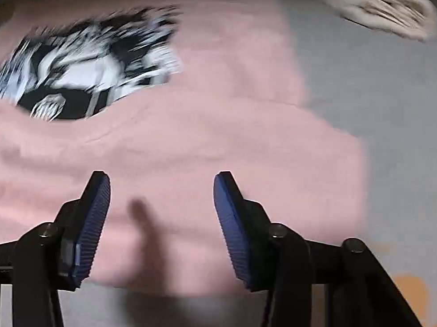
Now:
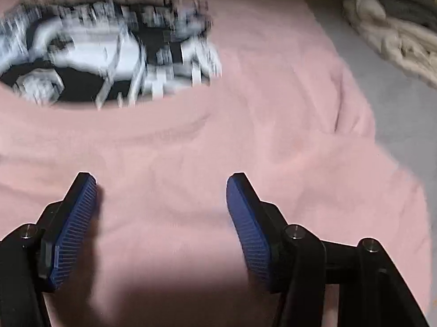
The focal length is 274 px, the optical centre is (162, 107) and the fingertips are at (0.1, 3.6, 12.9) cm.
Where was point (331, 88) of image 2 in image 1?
[271, 66]
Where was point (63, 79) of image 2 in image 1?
[65, 98]
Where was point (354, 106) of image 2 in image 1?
[291, 80]
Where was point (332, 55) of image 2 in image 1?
[280, 33]
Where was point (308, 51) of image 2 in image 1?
[258, 33]
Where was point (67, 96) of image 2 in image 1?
[66, 110]
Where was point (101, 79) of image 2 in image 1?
[89, 93]
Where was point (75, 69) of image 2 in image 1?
[69, 89]
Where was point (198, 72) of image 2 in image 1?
[162, 73]
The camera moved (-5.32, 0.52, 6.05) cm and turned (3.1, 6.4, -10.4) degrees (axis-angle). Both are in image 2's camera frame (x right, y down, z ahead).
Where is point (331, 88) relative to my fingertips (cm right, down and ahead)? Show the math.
In image 1: (271, 66)
Lens distortion: too large to triangulate
Estimated depth ~ 18.0 cm
Right of the camera ~ 12.9 cm
Down from the camera ~ -1.4 cm
From the fingertips = (right, down, depth) - fingertips = (12.9, -1.4, 18.0) - (0.1, 3.6, 12.9) = (12.8, -5.0, 5.1) cm
If I closed now, would that point be between the fingertips? no
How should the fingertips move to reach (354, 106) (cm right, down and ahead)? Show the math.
In image 1: (291, 80)
Lens distortion: too large to triangulate
Estimated depth ~ 16.4 cm
Right of the camera ~ 14.0 cm
Down from the camera ~ -0.1 cm
From the fingertips = (right, down, depth) - fingertips = (14.0, -0.1, 16.4) - (0.1, 3.6, 12.9) = (13.9, -3.7, 3.5) cm
If I closed now, would that point be between the fingertips? no
